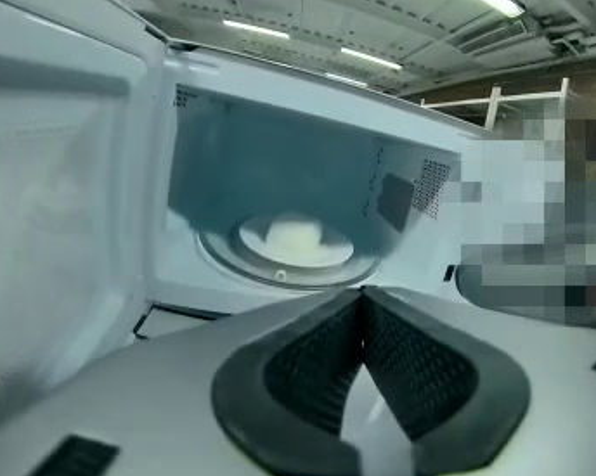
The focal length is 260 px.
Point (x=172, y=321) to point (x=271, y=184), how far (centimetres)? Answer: Around 28.1 centimetres
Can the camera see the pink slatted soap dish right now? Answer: No
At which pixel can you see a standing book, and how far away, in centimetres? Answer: Not in this picture
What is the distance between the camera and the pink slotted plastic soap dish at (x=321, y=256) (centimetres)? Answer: Not visible
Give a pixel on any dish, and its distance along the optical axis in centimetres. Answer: (x=297, y=236), 33.0 centimetres
